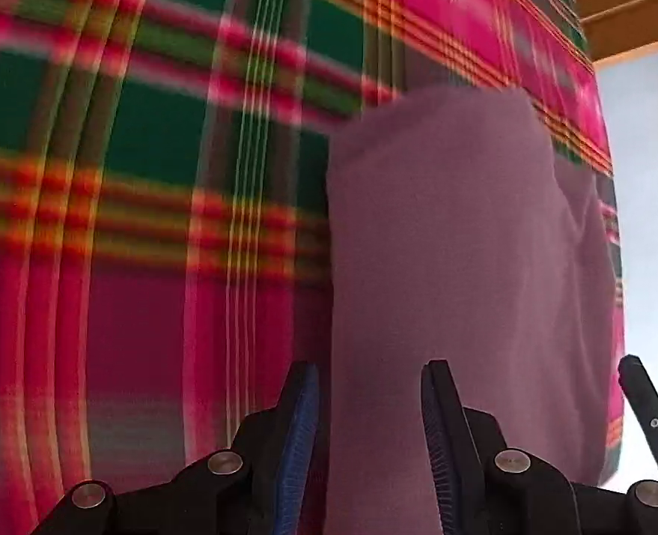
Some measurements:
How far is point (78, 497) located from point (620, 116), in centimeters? 169.4 cm.
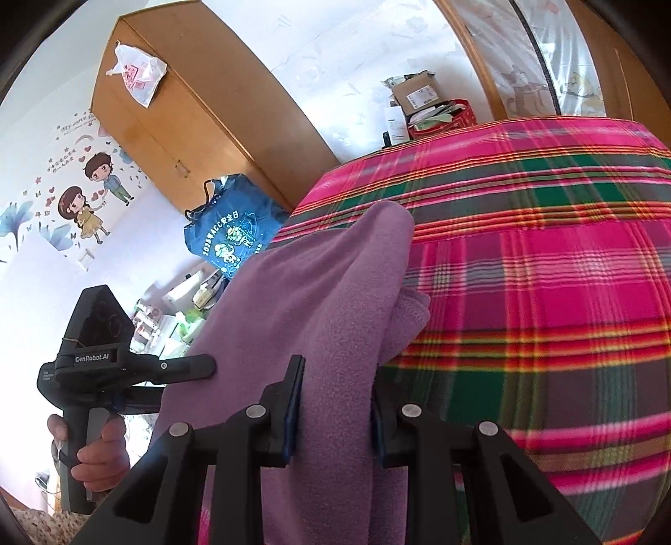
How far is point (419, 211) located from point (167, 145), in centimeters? 152.0 cm.
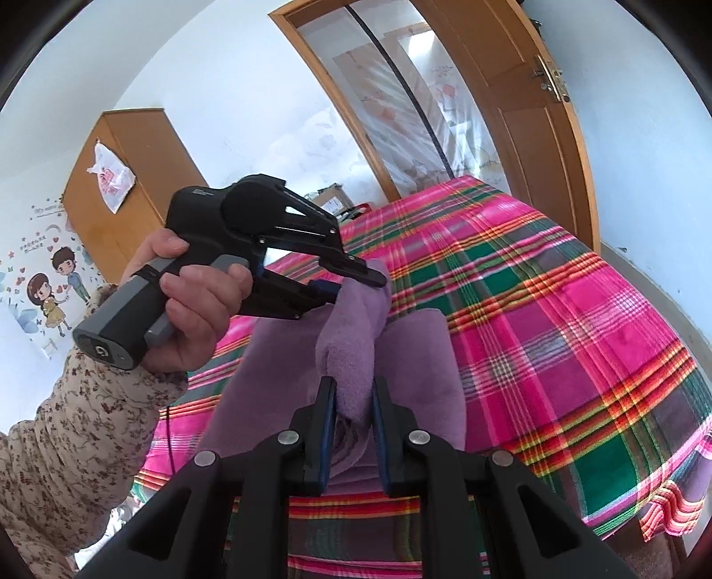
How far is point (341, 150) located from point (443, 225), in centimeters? 142.2 cm.
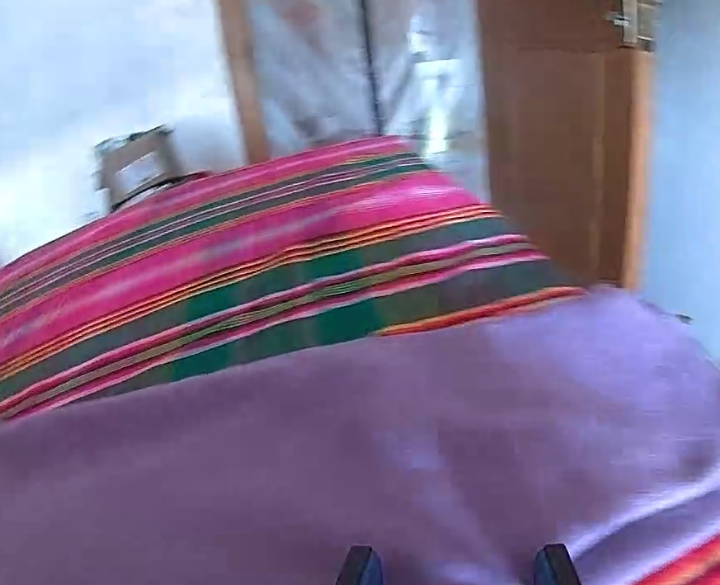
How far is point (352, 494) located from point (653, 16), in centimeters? 123.7 cm.
